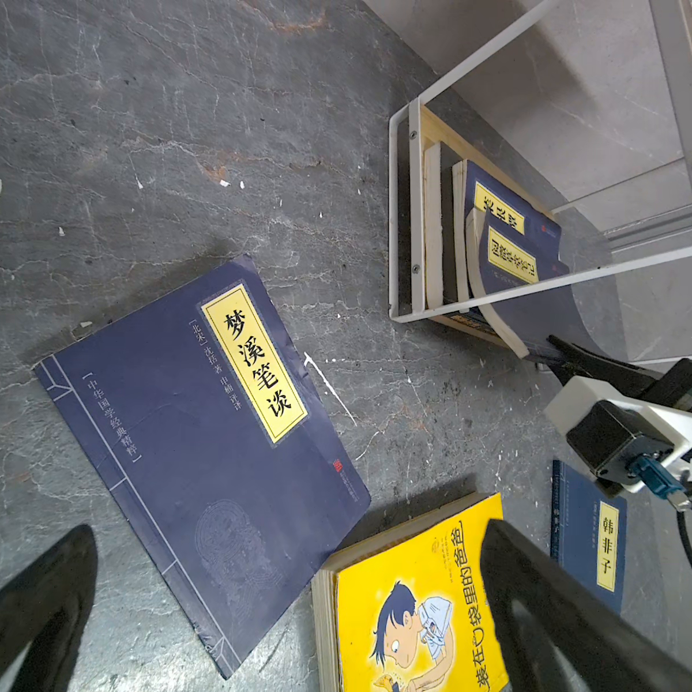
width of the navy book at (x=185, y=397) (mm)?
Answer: I'd estimate 131 millimeters.
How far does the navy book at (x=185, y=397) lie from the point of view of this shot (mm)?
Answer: Estimated at 221 millimeters.
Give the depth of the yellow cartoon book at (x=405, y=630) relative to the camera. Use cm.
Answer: Approximately 27.7 centimeters.
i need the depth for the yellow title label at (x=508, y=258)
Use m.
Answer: Estimated at 0.350 meters.
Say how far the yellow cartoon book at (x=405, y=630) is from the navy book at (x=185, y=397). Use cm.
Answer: Somewhere around 22.5 centimeters.
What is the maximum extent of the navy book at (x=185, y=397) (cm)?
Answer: 18.8 centimeters.
